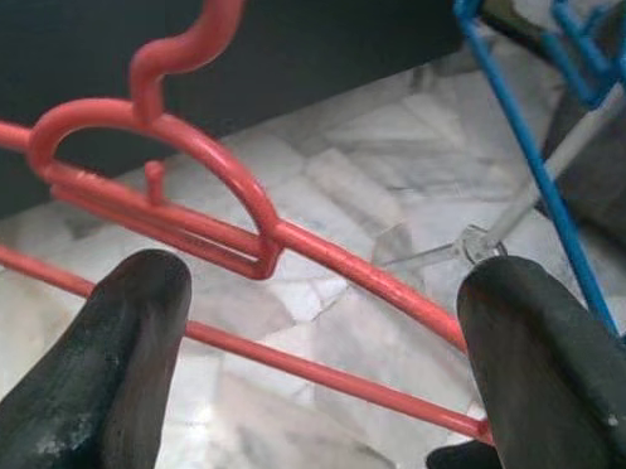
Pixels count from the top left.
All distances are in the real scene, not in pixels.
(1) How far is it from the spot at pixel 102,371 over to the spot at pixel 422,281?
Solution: roughly 1.037 m
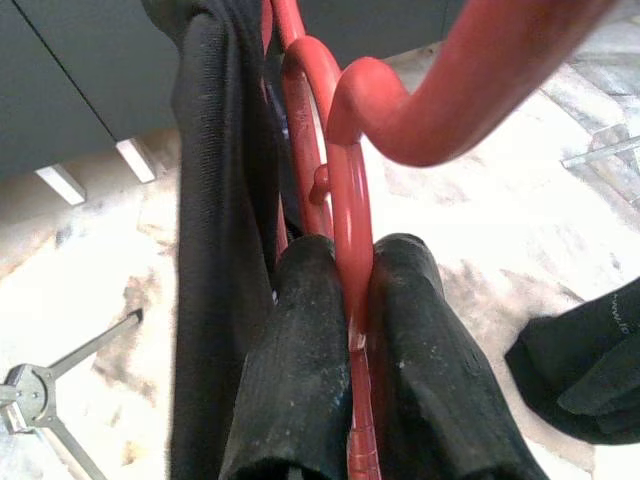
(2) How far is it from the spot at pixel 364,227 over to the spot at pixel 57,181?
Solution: roughly 1.092 m
